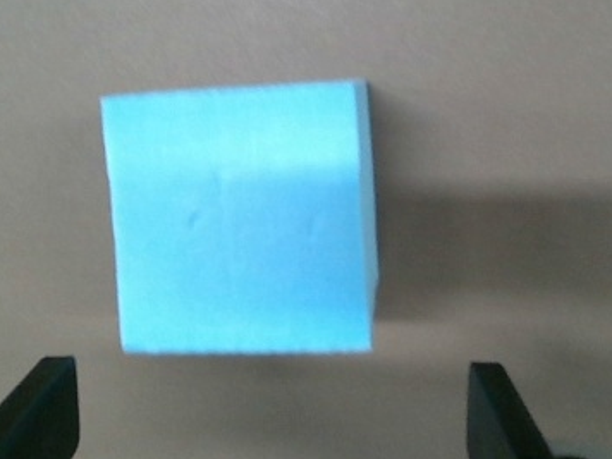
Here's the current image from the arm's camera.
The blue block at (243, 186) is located 5.1 cm from the end effector's fingertips.
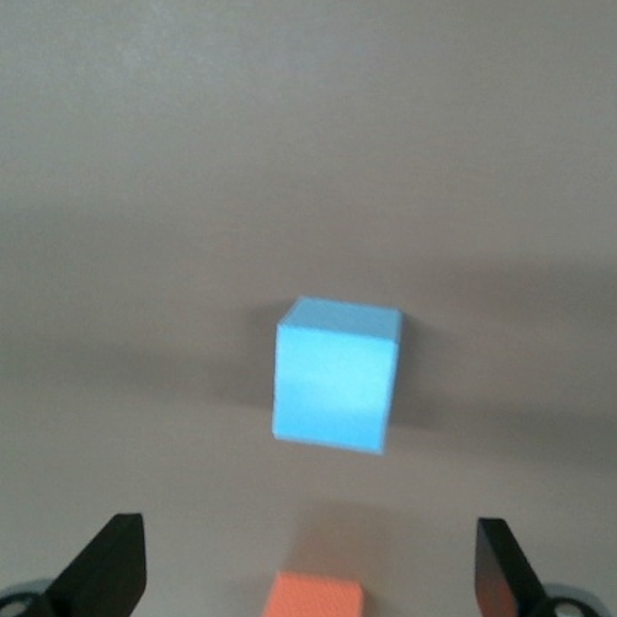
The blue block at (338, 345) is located 12.8 cm from the end effector's fingertips.
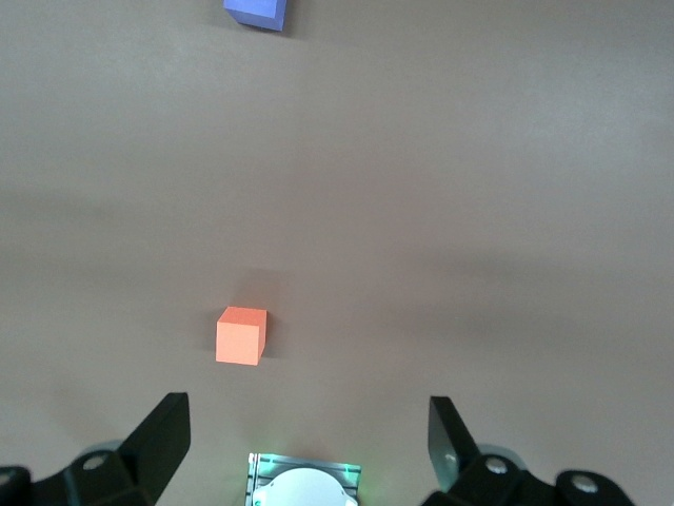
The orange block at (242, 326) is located 42.9 cm from the end effector's fingertips.
